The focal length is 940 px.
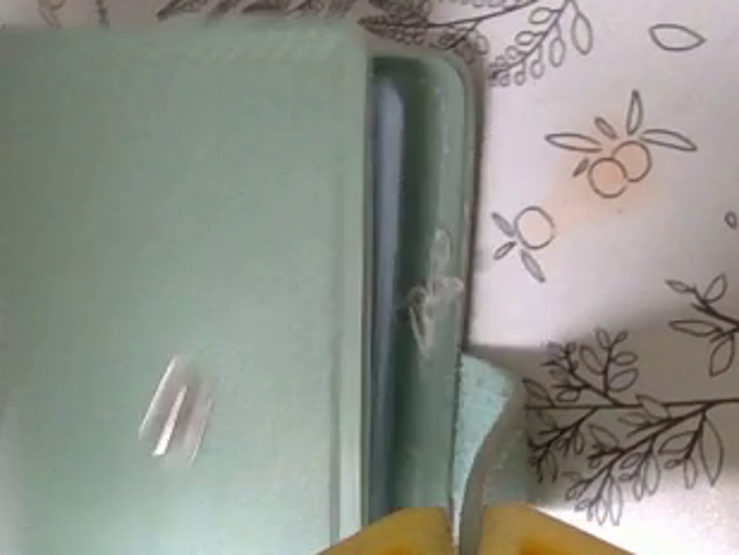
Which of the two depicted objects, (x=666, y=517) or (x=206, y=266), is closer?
(x=666, y=517)

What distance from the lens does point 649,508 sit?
11.6 cm

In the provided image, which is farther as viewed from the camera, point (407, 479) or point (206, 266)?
point (206, 266)

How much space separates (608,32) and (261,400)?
0.08 metres

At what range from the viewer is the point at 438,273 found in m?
0.13

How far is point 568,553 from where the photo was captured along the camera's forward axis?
8.1cm

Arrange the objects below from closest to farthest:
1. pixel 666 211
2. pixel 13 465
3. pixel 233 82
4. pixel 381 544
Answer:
pixel 381 544, pixel 666 211, pixel 233 82, pixel 13 465

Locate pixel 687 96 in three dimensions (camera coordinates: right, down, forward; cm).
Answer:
(3.7, -2.1, 10.5)

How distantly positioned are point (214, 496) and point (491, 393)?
68mm

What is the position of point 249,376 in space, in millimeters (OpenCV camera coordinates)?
(-20, 16, 161)

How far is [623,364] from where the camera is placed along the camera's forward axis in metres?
0.12

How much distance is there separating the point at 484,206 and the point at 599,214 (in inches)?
0.69

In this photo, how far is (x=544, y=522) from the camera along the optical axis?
3.42 inches

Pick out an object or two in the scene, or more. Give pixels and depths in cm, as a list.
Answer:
- card holder (159,321): 17.7 cm

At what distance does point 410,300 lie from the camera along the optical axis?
0.447 ft

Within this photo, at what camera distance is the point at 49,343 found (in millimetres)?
206

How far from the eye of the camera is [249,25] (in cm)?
15.1
